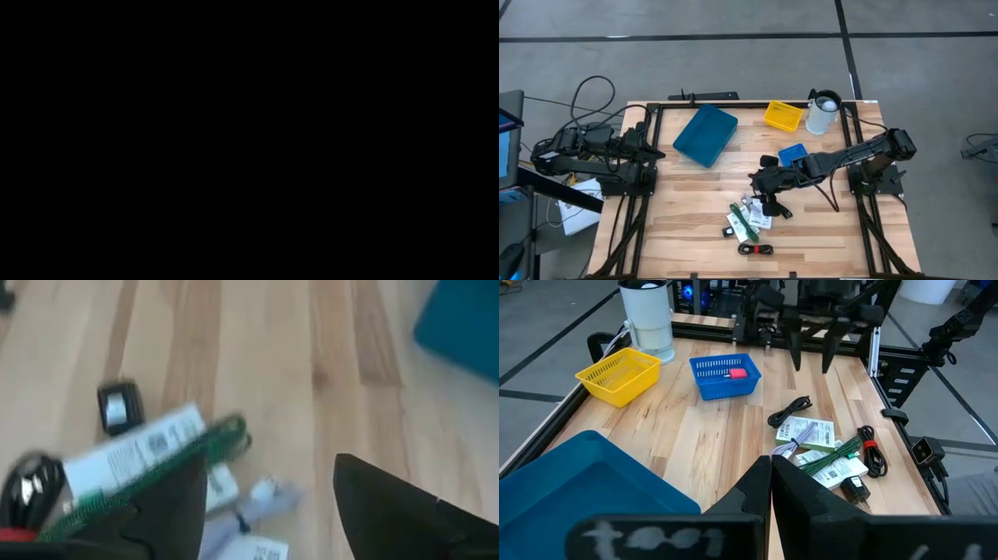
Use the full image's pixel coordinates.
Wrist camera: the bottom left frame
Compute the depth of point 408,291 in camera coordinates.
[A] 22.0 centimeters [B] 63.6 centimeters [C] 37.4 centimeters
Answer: [C] 37.4 centimeters
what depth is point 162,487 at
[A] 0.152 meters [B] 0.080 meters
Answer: [B] 0.080 meters
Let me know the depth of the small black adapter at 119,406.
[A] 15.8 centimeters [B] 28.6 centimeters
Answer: [B] 28.6 centimeters
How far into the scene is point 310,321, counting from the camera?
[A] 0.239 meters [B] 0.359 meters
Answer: [B] 0.359 meters
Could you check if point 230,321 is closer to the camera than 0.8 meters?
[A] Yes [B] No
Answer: [A] Yes
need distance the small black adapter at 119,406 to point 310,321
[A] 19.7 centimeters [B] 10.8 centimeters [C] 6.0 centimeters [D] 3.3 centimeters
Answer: [A] 19.7 centimeters
